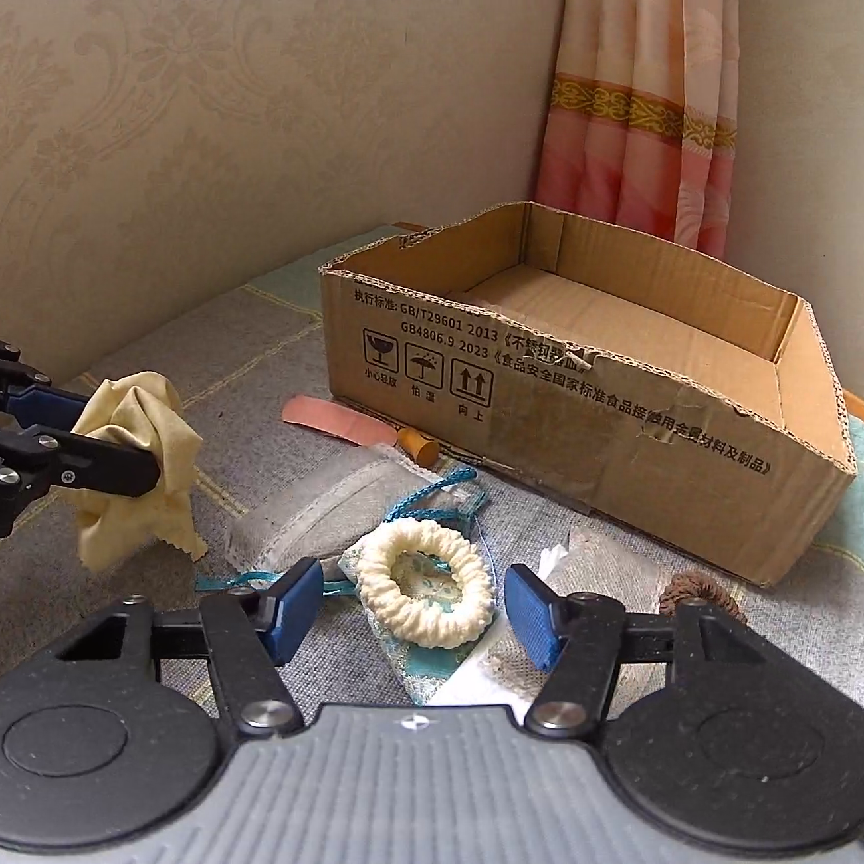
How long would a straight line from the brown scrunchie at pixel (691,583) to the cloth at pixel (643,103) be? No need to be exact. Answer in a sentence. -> The distance from the brown scrunchie at pixel (691,583) to the cloth at pixel (643,103) is 770 mm.
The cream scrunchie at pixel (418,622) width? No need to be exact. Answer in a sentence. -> To grasp the cream scrunchie at pixel (418,622), the gripper must open about 42 mm.
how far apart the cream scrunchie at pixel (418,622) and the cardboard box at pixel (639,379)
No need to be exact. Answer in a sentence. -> The distance separating the cream scrunchie at pixel (418,622) and the cardboard box at pixel (639,379) is roughly 114 mm.
